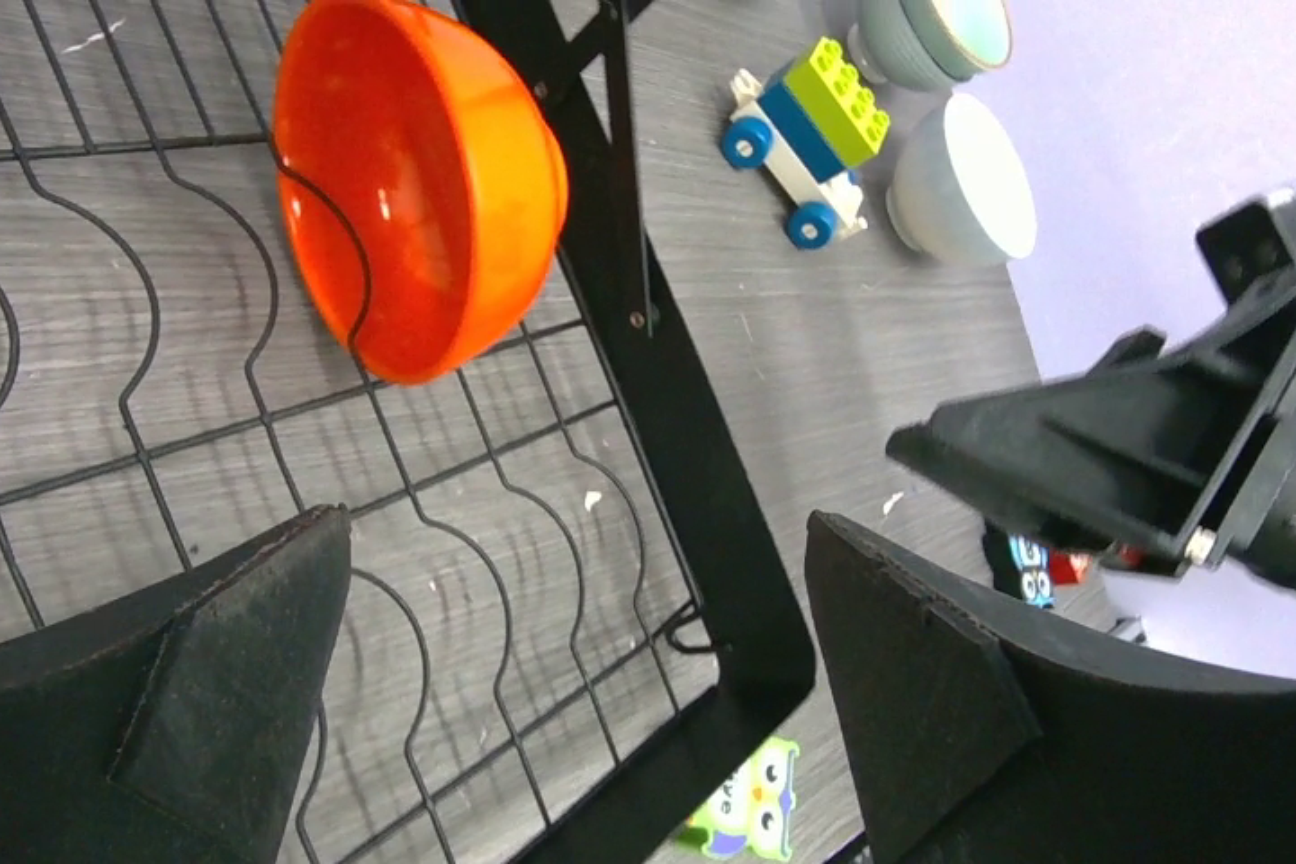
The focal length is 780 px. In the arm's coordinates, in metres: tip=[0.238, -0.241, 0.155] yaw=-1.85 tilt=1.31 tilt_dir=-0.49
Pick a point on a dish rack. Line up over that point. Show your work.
Dish rack: at (103, 405)
Spot straight below the gripper: (315, 613)
Offset right in the picture ≈ -0.071 m
Offset up in the picture ≈ 0.053 m
Picture right, in the arm's axes = (cos(yaw), sin(yaw)) = (cos(-1.85), sin(-1.85)) = (-0.276, -0.961)
Picture up, in the arm's axes = (-sin(yaw), cos(yaw)) = (0.961, -0.276)
Move = offset right × picture right + offset up × picture up = -0.071 × (-0.276, -0.961) + 0.053 × (0.961, -0.276) = (0.071, 0.054) m
New position = tip + move = (0.238, -0.241) + (0.071, 0.054) = (0.309, -0.187) m
Distance to move = √(0.071² + 0.054²) = 0.089 m
Lined up before the move (within 0.02 m)? 0.089 ≥ 0.02, so no
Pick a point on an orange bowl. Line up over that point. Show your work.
Orange bowl: at (422, 184)
Spot straight below the gripper: (315, 613)
Offset right in the picture ≈ 0.000 m
Offset up in the picture ≈ 0.137 m
Picture right, in the arm's axes = (cos(yaw), sin(yaw)) = (cos(-1.85), sin(-1.85)) = (-0.276, -0.961)
Picture up, in the arm's axes = (-sin(yaw), cos(yaw)) = (0.961, -0.276)
Move = offset right × picture right + offset up × picture up = 0.000 × (-0.276, -0.961) + 0.137 × (0.961, -0.276) = (0.132, -0.038) m
New position = tip + move = (0.238, -0.241) + (0.132, -0.038) = (0.370, -0.279) m
Distance to move = √(0.132² + (-0.038)²) = 0.137 m
Lined up before the move (within 0.02 m)? 0.137 ≥ 0.02, so no
